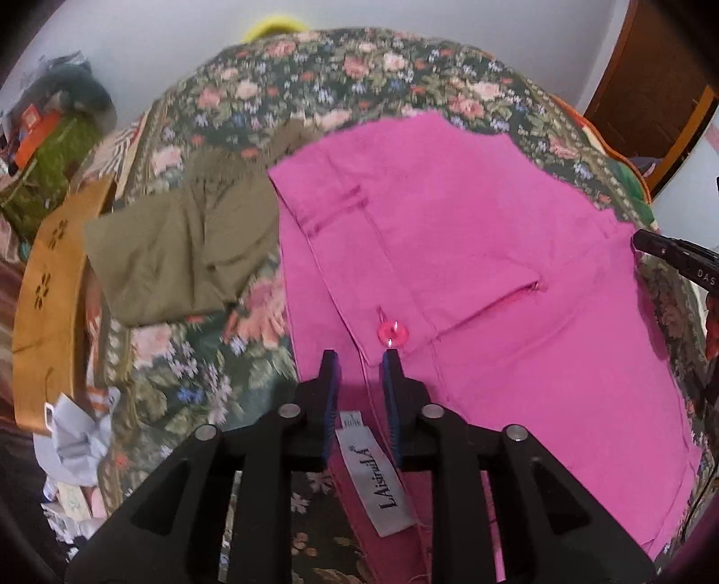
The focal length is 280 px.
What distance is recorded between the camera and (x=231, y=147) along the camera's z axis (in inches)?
12.97

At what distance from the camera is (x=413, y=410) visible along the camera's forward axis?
7.7 centimetres

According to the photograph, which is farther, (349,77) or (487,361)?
(349,77)

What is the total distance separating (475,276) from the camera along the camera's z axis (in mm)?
165

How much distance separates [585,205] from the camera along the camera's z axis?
8.62 inches

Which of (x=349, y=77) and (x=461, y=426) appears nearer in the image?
(x=461, y=426)

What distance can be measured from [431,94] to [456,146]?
19.5cm

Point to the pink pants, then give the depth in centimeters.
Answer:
(472,269), 16.8 centimeters

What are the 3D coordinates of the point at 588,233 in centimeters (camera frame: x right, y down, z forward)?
(21.5, -5.3, 19.3)

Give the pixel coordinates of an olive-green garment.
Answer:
(179, 256)

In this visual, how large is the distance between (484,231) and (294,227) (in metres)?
0.134

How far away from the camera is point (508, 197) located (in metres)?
0.203

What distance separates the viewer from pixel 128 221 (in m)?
0.237

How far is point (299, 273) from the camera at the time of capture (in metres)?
0.167

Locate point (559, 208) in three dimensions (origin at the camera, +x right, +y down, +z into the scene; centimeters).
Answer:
(19.6, -8.0, 21.4)

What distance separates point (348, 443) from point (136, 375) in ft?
0.714

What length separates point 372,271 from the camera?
0.538 ft

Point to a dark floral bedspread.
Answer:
[215, 359]

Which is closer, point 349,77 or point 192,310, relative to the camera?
point 192,310

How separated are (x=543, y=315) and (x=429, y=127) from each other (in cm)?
18.2
